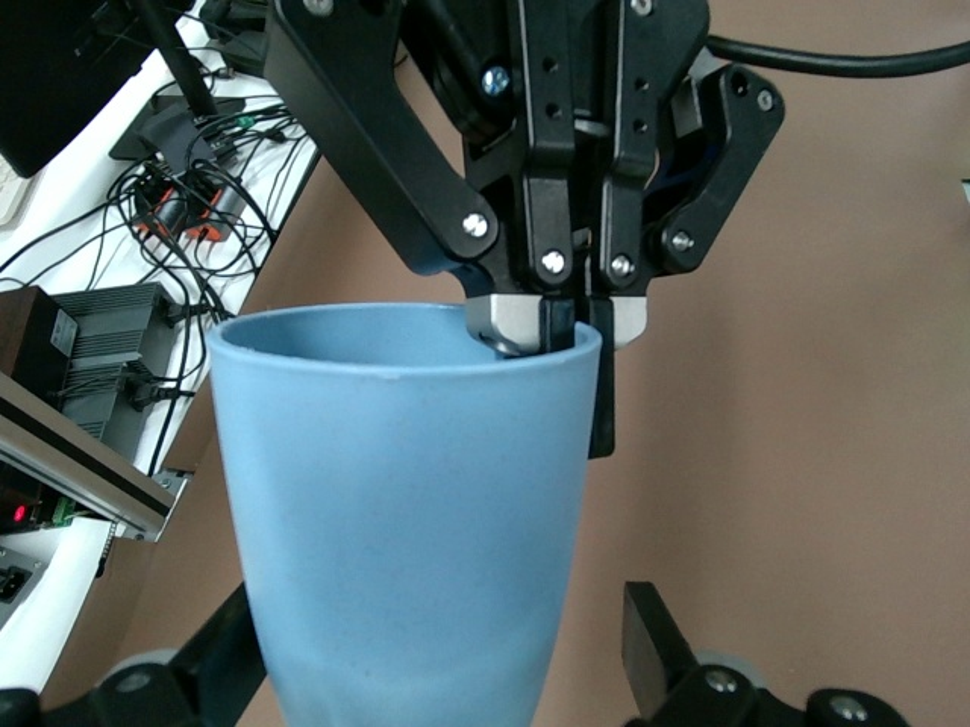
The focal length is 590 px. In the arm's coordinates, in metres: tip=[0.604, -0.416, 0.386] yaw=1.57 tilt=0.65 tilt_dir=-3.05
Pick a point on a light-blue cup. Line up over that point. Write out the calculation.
Light-blue cup: pixel (405, 462)
Going straight down, the gripper lands at: (452, 592)
Error right in the picture: about 0.004 m
Error up in the picture: about 0.003 m
Picture right, in the arm's axes = (cos(yaw), sin(yaw)) = (cos(1.57), sin(1.57)) = (0.001, 1.000)
Picture up, in the arm's axes = (-sin(yaw), cos(yaw)) = (-1.000, 0.001)
Move = error right * picture right + error up * picture up = 0.004 * (0.001, 1.000) + 0.003 * (-1.000, 0.001) = (-0.003, 0.004) m
Goal = tip + move = (0.604, -0.416) + (-0.003, 0.004) = (0.601, -0.412) m
Distance to move = sqrt((-0.003)^2 + 0.004^2) = 0.005 m
Lined up before the move (within 0.02 m)? 0.005 < 0.02, so yes
